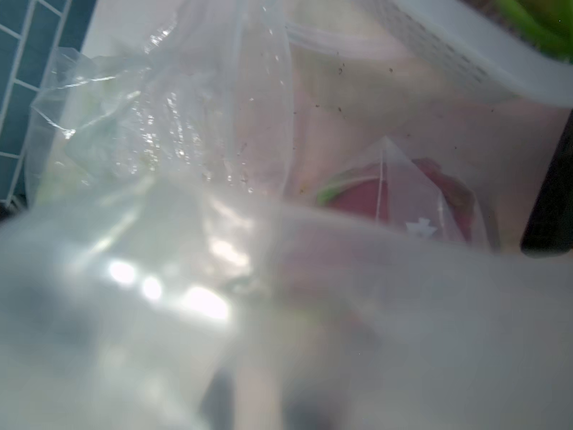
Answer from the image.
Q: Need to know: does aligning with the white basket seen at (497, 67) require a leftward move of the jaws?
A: no
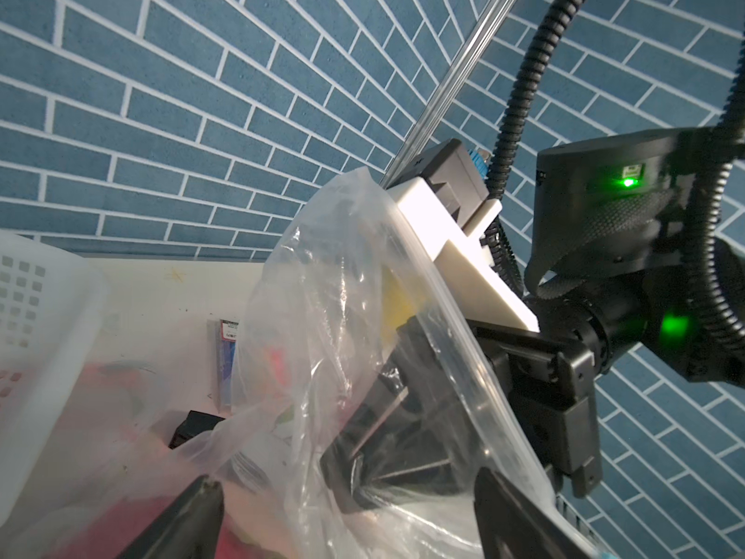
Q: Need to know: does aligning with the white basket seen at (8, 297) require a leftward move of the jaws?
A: yes
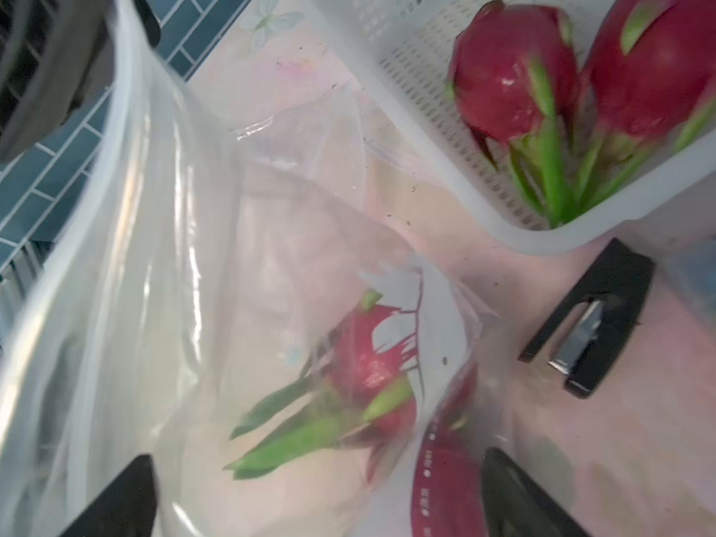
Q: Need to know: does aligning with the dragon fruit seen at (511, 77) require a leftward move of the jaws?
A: no
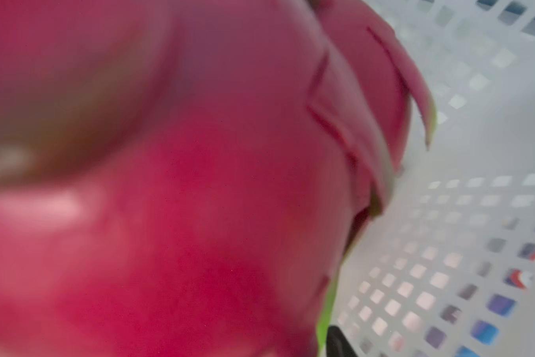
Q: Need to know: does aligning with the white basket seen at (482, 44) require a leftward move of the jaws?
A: no
